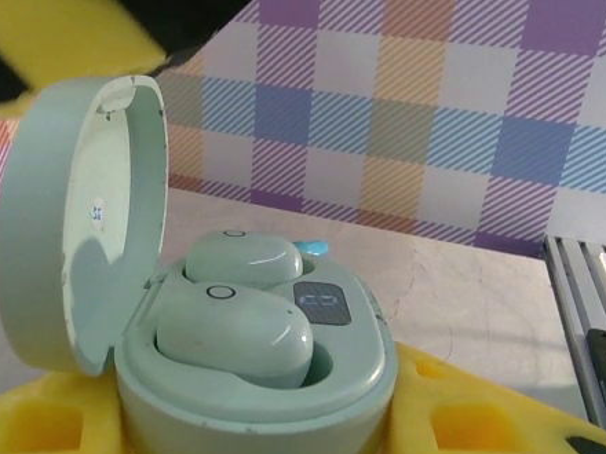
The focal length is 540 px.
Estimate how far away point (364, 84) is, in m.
0.765
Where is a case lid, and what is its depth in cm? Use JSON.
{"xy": [76, 128], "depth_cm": 5.8}
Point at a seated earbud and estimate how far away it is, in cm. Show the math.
Location: (248, 333)
Opposite edges: (162, 309), (312, 352)
Size in the image = sqrt((312 - 162)^2 + (352 - 309)^2) = 156 px
True size: about 2.0 cm
Distance = focal length * true size / size in the image = 540 * 2.0 / 156 = 6.9 cm
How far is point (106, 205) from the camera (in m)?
0.091
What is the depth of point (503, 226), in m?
0.772
